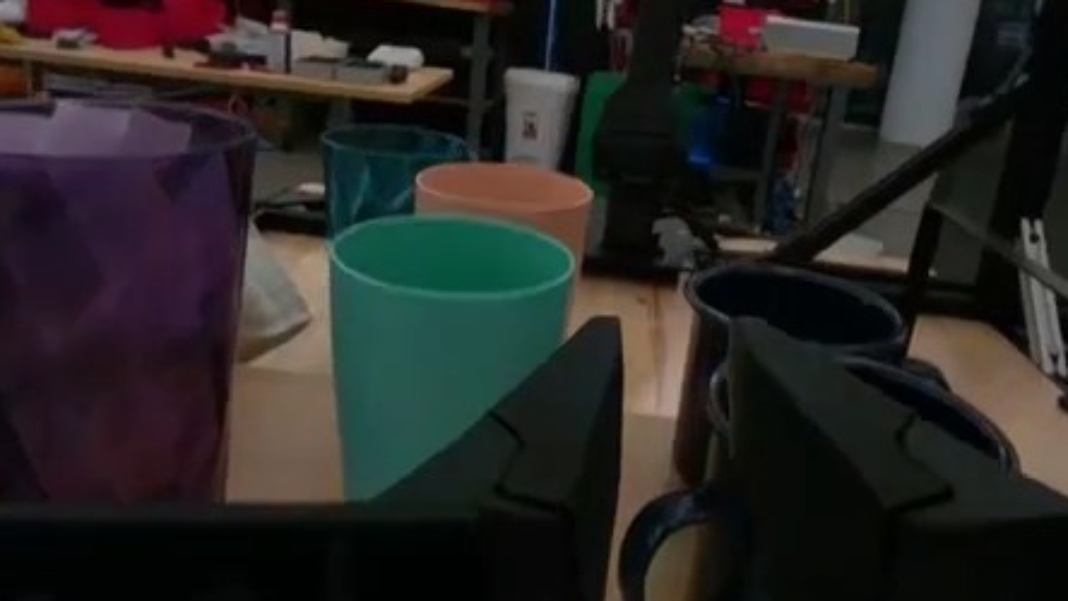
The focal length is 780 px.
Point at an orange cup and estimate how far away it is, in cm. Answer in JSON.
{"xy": [455, 183], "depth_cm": 34.8}
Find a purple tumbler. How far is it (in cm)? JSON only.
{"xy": [80, 195], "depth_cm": 20.8}
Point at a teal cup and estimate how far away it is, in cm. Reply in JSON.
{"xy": [434, 378], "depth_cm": 22.4}
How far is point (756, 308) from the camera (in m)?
0.403
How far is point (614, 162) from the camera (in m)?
0.740
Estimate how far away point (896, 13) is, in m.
4.933
